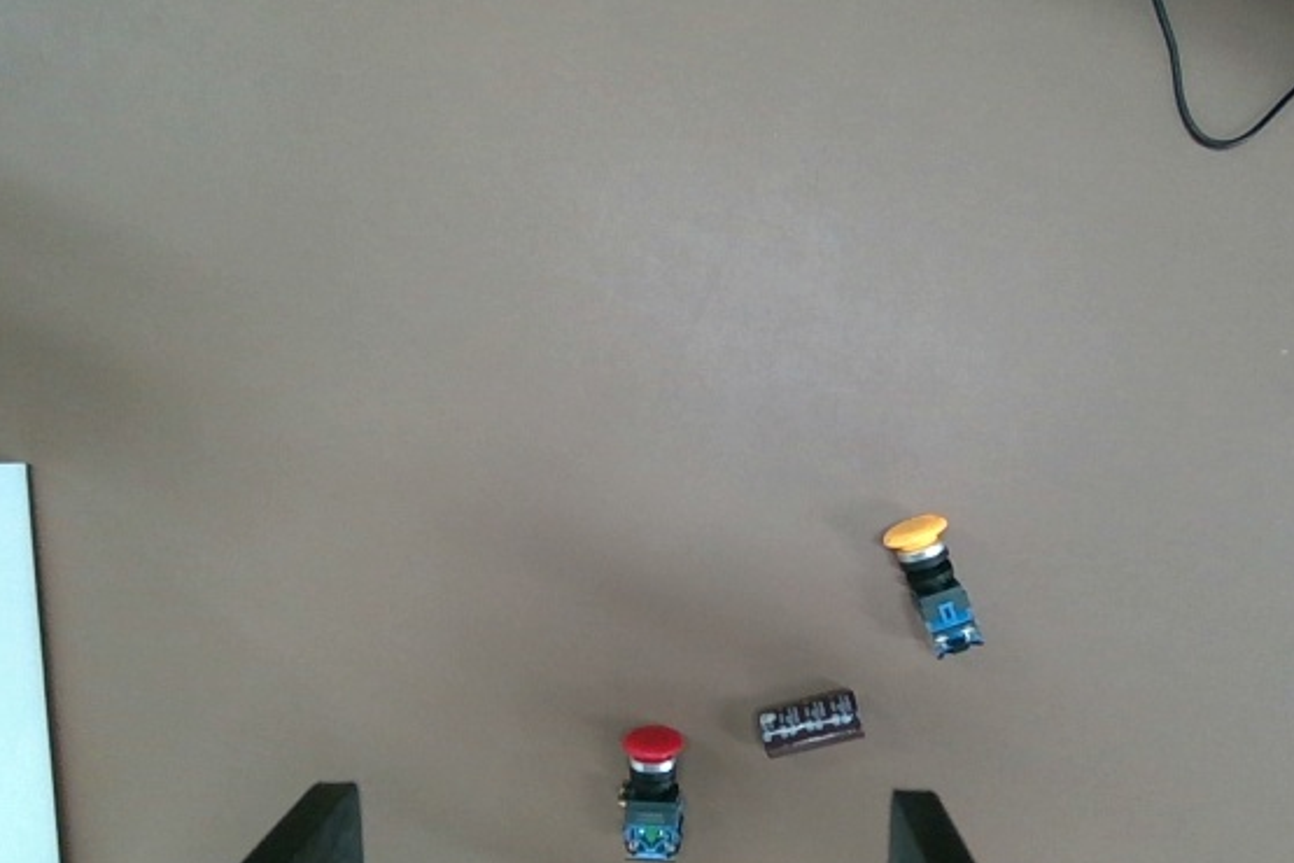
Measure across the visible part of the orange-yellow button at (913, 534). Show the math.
Physical span ≈ 3.9 cm
Edge pixels: (884, 544), (948, 523)
Span in pixels = √((948 − 884)² + (544 − 523)²) = 67 px
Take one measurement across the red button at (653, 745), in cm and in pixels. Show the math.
Physical span ≈ 3.6 cm
Edge pixels: (623, 745), (681, 745)
Span in pixels = 681 − 623 = 58 px
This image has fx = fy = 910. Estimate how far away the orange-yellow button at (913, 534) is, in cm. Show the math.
Depth = focal length × physical span ÷ span in pixels = 910 × 3.9 ÷ 67 = 53.0 cm
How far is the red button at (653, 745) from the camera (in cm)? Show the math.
Depth = focal length × physical span ÷ span in pixels = 910 × 3.6 ÷ 58 = 56.5 cm
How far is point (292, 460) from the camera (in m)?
0.591
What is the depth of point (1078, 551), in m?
0.554
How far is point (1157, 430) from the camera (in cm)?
54.5
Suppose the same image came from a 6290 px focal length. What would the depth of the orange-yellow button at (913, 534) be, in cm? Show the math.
Depth = focal length × physical span ÷ span in pixels = 6290 × 3.9 ÷ 67 = 366.1 cm
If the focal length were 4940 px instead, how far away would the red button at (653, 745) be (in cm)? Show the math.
Depth = focal length × physical span ÷ span in pixels = 4940 × 3.6 ÷ 58 = 306.6 cm
